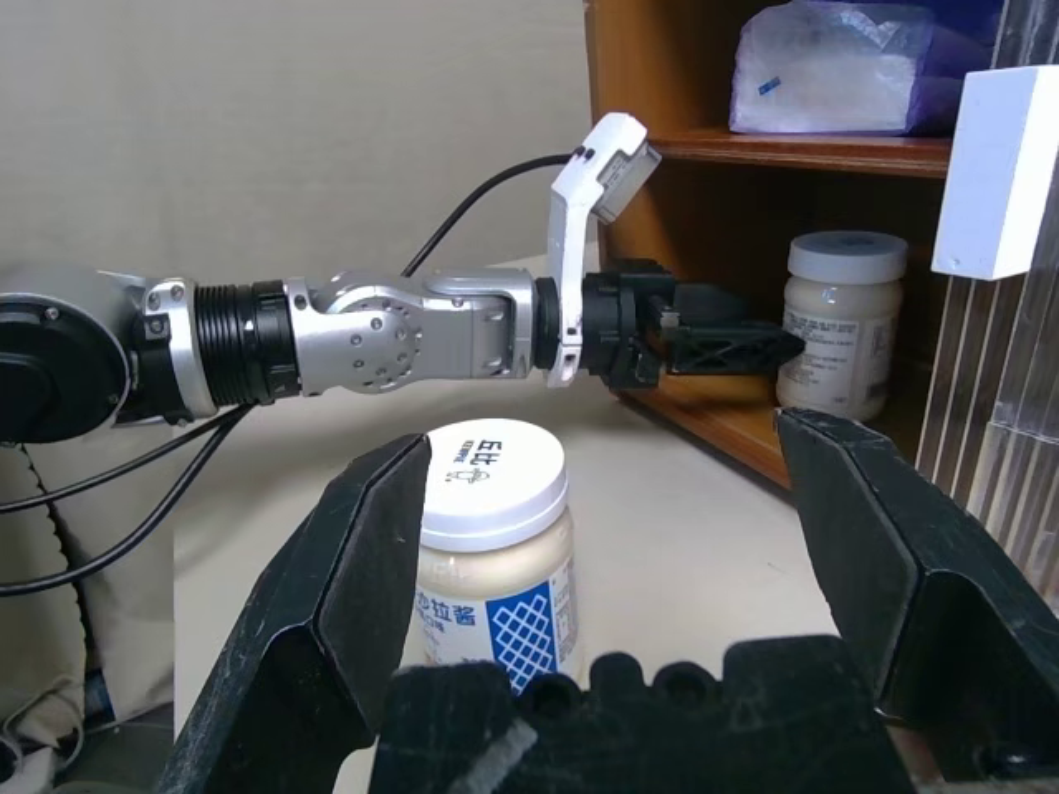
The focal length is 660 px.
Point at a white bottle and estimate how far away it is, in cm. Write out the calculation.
Location: (844, 288)
Edges: (785, 315), (896, 330)
Span in pixels = √((896 - 785)² + (330 - 315)²) = 112 px
Physical span ≈ 5.0 cm
Distance from the camera = focal length · physical span / span in pixels = 660 · 5.0 / 112 = 29.5 cm
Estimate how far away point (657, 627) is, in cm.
22.9
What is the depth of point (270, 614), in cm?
6.8
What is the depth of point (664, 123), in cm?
35.8
